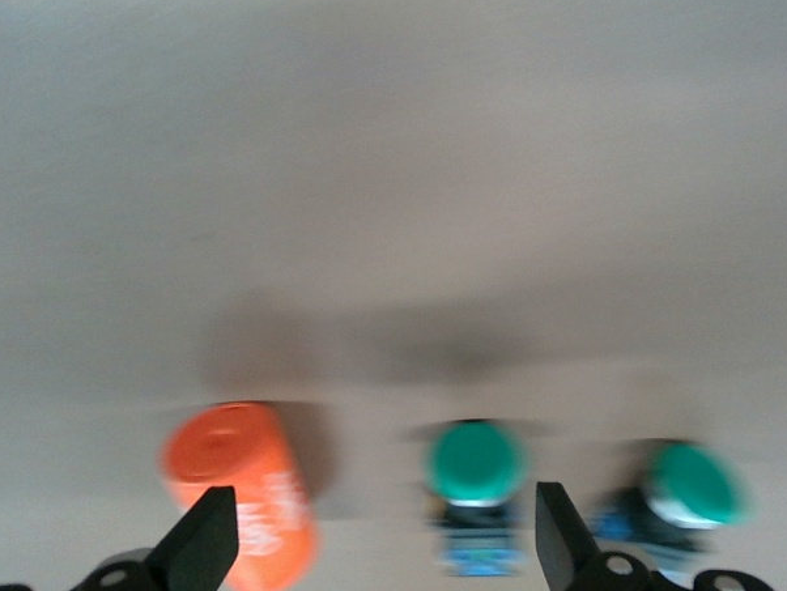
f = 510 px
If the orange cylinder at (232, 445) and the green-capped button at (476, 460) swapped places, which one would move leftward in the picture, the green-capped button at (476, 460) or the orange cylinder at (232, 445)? the green-capped button
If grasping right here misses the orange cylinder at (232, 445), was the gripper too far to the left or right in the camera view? right
